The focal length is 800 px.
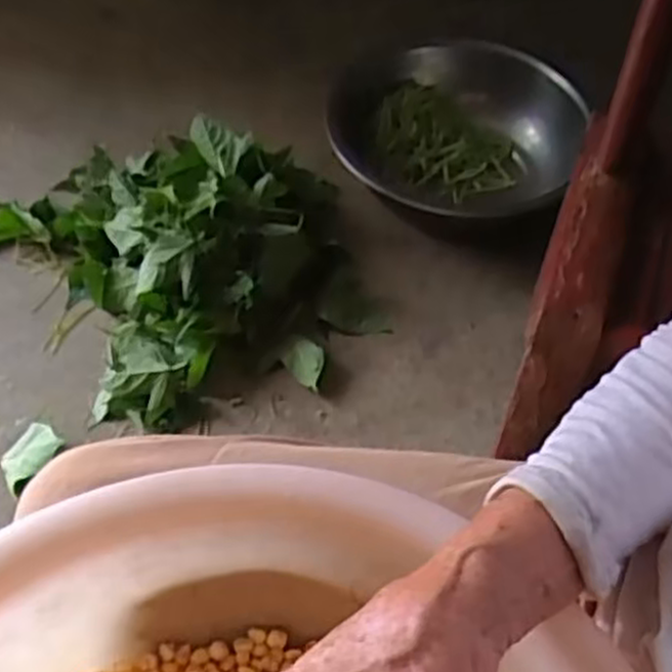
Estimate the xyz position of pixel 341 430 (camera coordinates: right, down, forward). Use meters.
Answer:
(0.007, 0.101, 0.852)

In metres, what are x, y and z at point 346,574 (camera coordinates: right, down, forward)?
(0.006, 0.119, 0.398)

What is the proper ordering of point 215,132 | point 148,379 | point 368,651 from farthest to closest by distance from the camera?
point 215,132 → point 148,379 → point 368,651

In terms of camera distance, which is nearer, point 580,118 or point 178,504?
point 178,504

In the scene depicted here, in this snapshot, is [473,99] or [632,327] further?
[473,99]

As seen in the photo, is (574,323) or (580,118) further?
(580,118)

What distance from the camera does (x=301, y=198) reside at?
101.6 centimetres

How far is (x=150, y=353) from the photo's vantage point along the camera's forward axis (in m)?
0.878

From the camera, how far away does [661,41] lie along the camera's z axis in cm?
56.1

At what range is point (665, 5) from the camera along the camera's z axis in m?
0.551

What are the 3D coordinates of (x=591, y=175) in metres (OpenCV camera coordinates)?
(0.202, -0.127, 0.618)

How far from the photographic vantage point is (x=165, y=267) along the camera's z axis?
87.5 centimetres

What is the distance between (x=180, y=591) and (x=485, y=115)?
884 mm

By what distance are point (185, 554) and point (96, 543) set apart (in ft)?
0.151

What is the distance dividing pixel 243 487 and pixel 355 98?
808mm

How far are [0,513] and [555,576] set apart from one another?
2.182 feet

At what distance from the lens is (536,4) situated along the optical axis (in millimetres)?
1428

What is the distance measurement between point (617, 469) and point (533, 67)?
0.914m

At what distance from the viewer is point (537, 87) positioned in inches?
43.79

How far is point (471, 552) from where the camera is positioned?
29.0cm

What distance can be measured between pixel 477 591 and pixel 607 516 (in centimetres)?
7.1

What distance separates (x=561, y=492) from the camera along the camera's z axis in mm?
312

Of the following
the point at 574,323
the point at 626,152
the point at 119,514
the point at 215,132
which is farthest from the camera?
the point at 215,132
